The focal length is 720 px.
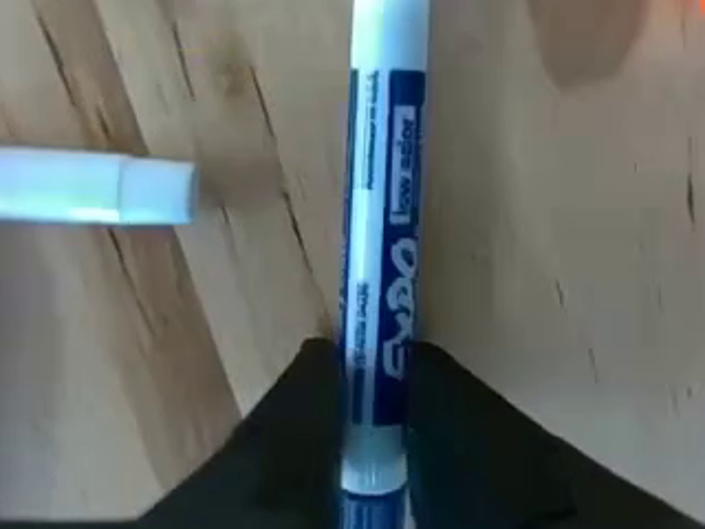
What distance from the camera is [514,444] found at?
7.4cm

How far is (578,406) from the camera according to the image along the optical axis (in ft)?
0.31

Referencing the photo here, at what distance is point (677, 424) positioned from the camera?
96mm

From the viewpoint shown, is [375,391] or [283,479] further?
[375,391]

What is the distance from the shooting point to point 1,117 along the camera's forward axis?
0.08 metres

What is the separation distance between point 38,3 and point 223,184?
2.9cm

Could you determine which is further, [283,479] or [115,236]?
[115,236]

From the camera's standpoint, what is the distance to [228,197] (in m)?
0.09

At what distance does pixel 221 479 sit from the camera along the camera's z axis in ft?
0.21

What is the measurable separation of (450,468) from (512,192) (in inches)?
1.30

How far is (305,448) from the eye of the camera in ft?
0.23

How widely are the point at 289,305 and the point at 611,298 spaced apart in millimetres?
40

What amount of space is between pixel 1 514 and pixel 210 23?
7.0 cm

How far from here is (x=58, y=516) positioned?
0.09 m

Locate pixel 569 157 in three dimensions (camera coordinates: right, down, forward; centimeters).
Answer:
(2.6, -1.3, 8.6)

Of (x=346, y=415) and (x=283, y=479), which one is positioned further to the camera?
(x=346, y=415)

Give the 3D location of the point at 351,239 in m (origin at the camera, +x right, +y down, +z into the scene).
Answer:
(0.000, -0.003, 0.086)

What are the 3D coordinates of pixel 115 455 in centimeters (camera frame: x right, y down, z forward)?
(-3.1, 2.5, 9.3)

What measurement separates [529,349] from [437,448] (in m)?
0.02

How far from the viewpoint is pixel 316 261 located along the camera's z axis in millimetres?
89
